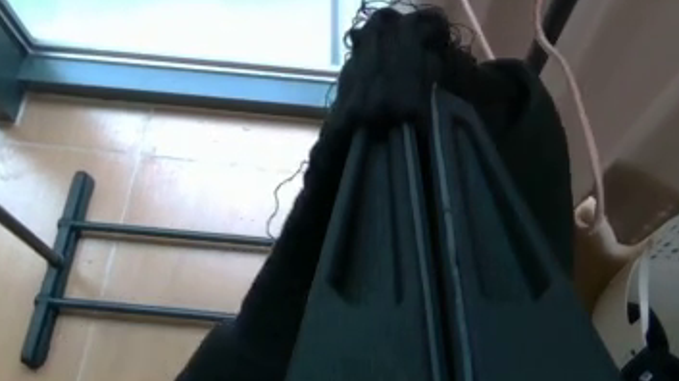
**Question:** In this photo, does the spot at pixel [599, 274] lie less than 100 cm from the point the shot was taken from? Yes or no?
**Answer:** no

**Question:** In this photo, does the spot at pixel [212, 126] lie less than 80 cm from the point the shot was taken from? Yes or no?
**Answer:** no

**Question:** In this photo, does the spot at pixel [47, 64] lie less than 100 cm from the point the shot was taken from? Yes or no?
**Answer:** no

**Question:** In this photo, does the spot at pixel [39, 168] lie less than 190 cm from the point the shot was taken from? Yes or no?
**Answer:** yes

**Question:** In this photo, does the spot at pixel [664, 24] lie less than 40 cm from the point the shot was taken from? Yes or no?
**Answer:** no

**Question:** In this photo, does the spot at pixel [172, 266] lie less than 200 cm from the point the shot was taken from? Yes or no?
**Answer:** yes

